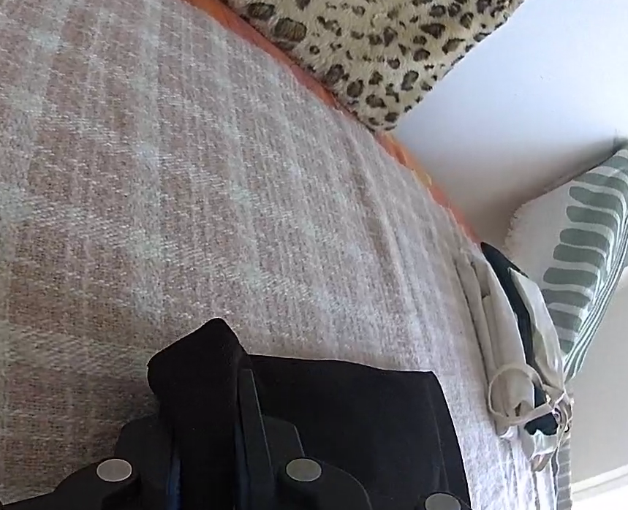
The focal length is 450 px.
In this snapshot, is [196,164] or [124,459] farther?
[196,164]

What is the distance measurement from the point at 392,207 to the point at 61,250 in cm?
26.3

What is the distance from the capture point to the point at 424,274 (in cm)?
32.9

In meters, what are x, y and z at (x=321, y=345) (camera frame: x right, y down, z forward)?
(0.003, 0.035, 0.176)

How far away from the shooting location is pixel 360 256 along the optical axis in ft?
0.80

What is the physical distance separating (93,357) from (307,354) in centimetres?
8.8

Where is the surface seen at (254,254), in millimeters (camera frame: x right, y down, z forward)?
(-22, 0, 164)

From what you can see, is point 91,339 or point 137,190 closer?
point 91,339

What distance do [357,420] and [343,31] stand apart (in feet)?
0.92

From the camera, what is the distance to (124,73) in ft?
0.49

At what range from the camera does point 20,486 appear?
0.217 feet

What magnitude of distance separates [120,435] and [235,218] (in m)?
0.10

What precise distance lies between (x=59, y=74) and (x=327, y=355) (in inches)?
5.64

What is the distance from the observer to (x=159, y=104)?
0.512 ft

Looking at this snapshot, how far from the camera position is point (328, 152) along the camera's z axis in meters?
0.28

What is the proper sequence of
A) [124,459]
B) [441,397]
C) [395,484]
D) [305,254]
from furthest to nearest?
[441,397] > [305,254] > [395,484] > [124,459]

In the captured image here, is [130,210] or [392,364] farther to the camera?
[392,364]

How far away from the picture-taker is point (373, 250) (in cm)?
26.3

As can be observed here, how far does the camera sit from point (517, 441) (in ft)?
1.29

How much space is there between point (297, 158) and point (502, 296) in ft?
0.91

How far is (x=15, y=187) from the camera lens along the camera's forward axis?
0.304 ft

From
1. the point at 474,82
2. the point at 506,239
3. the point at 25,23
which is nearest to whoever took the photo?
the point at 25,23

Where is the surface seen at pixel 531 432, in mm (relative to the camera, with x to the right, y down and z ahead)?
(212, 158, 363)
